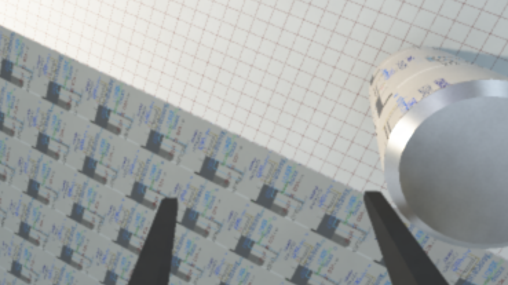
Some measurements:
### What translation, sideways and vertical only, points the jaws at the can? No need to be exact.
2 inches right and 1 inch up.

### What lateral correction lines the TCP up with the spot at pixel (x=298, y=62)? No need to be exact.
1 inch right.

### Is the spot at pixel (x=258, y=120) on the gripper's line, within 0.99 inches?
Nope.

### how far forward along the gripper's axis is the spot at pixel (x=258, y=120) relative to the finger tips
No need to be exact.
5 inches.

